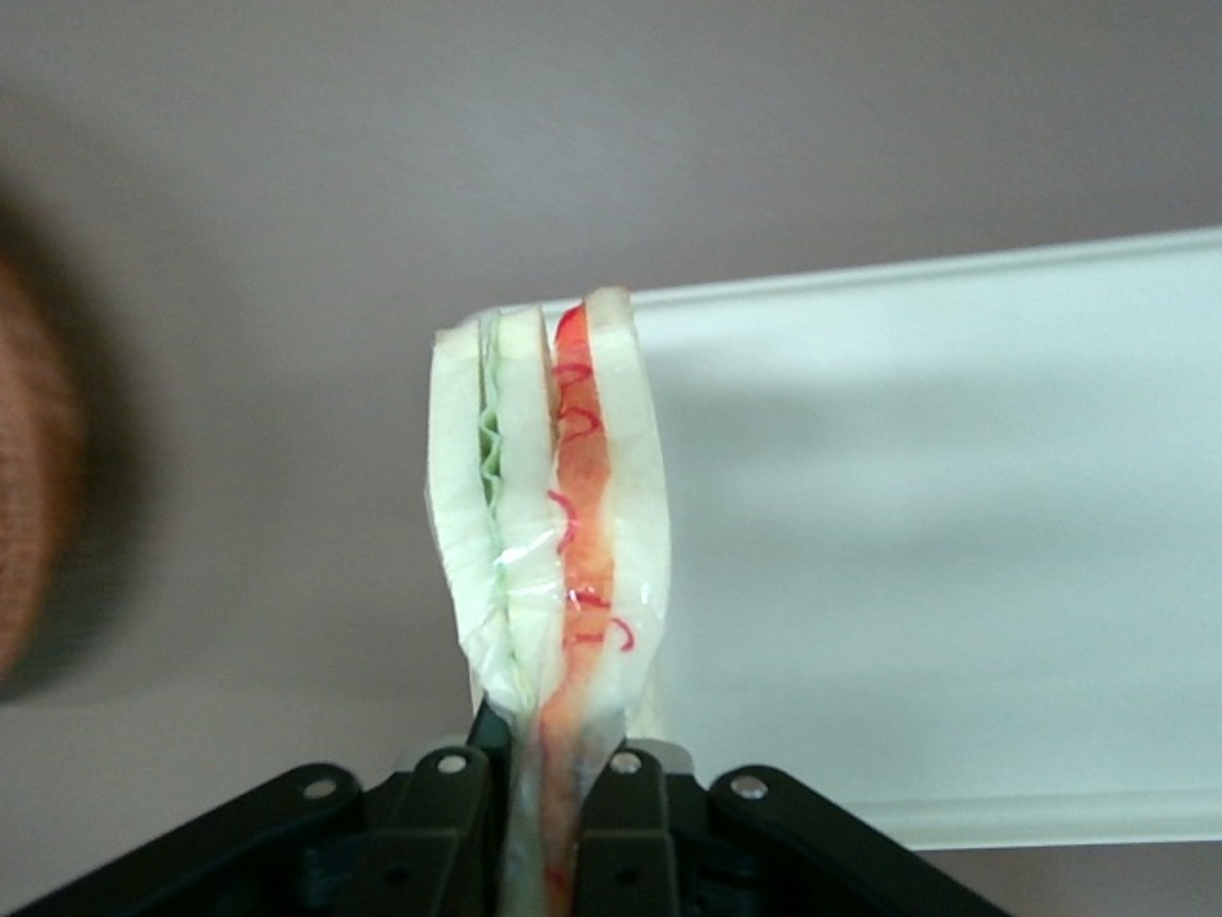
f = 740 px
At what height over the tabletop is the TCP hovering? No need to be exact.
The fingertips are 6 inches off the tabletop.
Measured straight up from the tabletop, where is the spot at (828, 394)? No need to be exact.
Relative to the tabletop, the height of the spot at (828, 394) is 0 inches.
